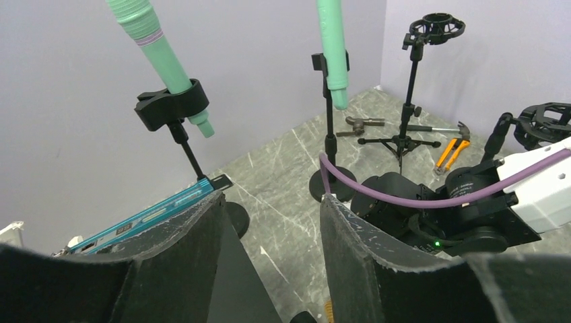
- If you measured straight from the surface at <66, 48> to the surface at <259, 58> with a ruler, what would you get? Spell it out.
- Thirty-seven centimetres.
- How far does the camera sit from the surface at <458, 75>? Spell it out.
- Seventy-four centimetres.
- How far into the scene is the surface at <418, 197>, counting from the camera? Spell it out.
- Thirty-one centimetres.
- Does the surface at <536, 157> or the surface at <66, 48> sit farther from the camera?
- The surface at <66, 48>.
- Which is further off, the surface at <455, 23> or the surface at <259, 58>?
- The surface at <259, 58>.
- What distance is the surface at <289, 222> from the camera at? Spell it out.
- Sixty-two centimetres.
